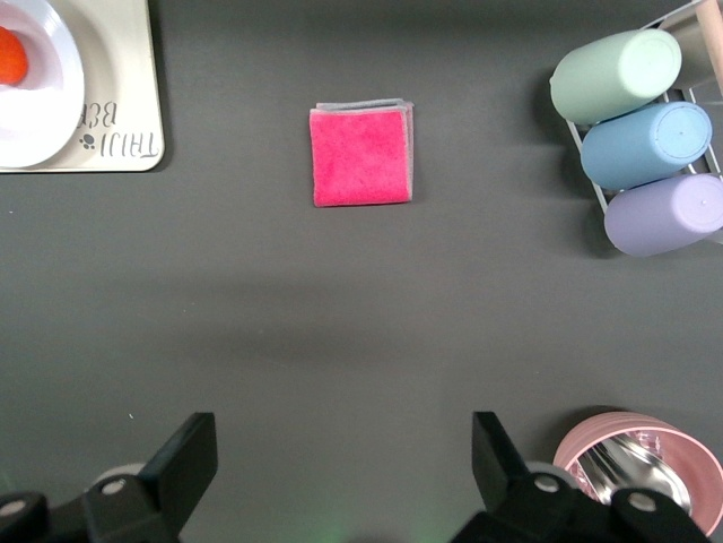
How far is the spot at pixel x=250, y=326 from where the picture was taken, in centimetres? No need to be exact.
Depth: 61 cm.

Tell me the distance from the viewpoint to the spot at pixel x=560, y=186. Measure in centimetres. No need to be exact.
About 53 cm from the camera.

How far off is the spot at pixel x=358, y=96 from whoever took this picture, in centimetres? No need to be exact.
The camera is 53 cm from the spot at pixel x=358, y=96.

